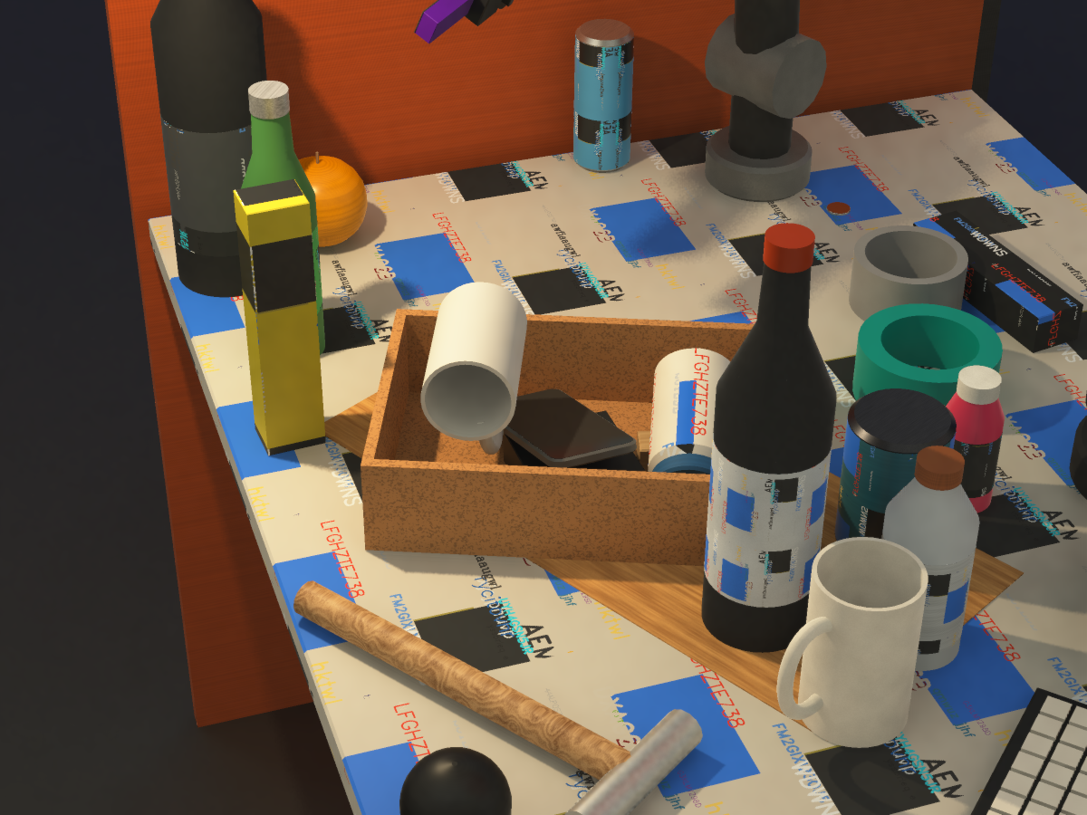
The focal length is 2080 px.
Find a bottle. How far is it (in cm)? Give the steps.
Location: (769, 461)
Edge pixels: (713, 431), (830, 443)
Apparent span = √((830 − 713)² + (443 − 431)²) = 118 px
Real span ≈ 7.4 cm
Distance from the camera = focal length × real span ÷ apparent span = 2080 × 7.4 ÷ 118 = 130.4 cm
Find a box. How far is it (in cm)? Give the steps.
Location: (1011, 288)
Edge pixels: (975, 307), (1014, 254)
Apparent span = √((1014 − 975)² + (307 − 254)²) = 66 px
Real span ≈ 5.6 cm
Distance from the camera = focal length × real span ÷ apparent span = 2080 × 5.6 ÷ 66 = 176.5 cm
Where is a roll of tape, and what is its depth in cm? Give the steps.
Location: (921, 346)
Edge pixels: (857, 349), (1000, 359)
Apparent span = √((1000 − 857)² + (359 − 349)²) = 143 px
Real span ≈ 10.9 cm
Distance from the camera = focal length × real span ÷ apparent span = 2080 × 10.9 ÷ 143 = 158.5 cm
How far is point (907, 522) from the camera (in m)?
1.320
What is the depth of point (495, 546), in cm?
146.4
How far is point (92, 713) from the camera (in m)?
2.252
